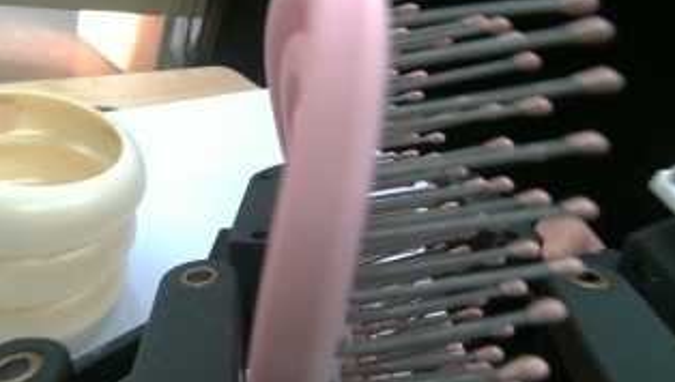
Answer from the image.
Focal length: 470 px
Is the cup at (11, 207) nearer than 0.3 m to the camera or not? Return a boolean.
true
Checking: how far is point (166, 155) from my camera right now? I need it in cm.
40.6 cm
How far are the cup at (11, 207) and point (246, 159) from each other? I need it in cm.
28.0 cm
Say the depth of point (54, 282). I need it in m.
0.205 m
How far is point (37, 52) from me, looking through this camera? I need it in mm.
1735 mm
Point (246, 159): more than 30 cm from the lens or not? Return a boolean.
true
